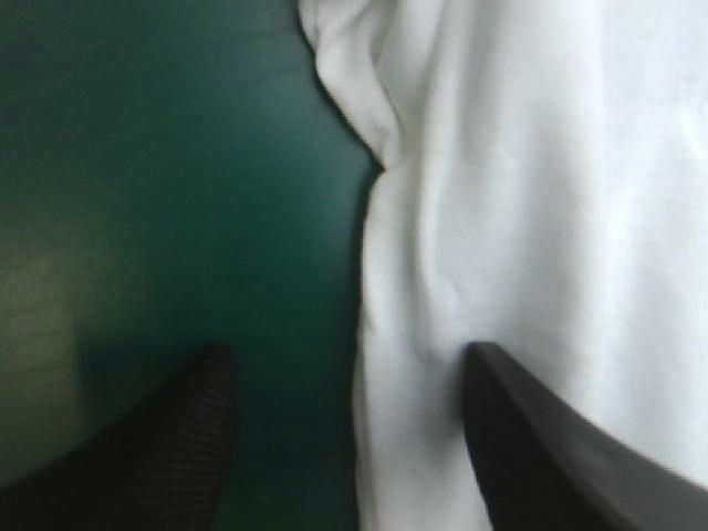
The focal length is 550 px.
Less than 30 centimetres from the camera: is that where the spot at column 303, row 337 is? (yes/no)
Yes.

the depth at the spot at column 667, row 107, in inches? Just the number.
4.8

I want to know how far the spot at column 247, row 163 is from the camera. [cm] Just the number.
11.6

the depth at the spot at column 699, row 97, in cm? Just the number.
12.2

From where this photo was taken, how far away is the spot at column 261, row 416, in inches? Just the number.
4.9

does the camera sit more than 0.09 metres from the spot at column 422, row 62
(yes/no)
Yes.

